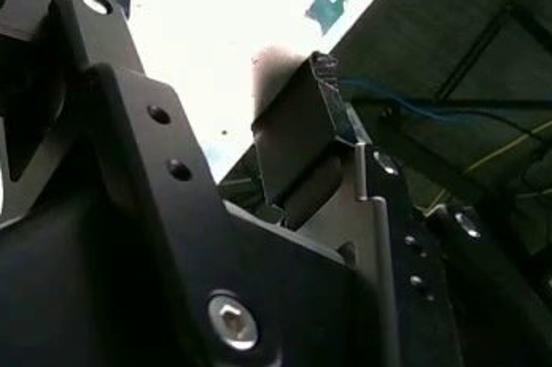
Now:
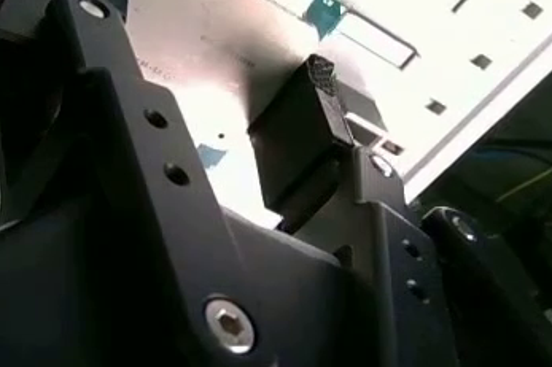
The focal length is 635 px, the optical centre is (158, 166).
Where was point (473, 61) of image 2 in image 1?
out of view
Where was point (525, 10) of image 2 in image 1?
out of view
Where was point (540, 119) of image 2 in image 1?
[508, 84]
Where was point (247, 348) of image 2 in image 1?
on the gripper
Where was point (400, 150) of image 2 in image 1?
hidden
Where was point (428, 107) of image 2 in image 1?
hidden
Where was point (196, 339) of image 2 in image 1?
on the gripper
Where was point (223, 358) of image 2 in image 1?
on the gripper
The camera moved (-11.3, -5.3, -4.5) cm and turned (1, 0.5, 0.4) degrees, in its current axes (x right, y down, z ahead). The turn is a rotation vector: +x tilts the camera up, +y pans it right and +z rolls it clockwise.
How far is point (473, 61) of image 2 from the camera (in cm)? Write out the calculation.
In image 1: out of view, so can't triangulate
Depth ≈ 39.9 cm
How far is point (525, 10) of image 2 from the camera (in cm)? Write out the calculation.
In image 1: out of view, so can't triangulate
Depth ≈ 37.7 cm
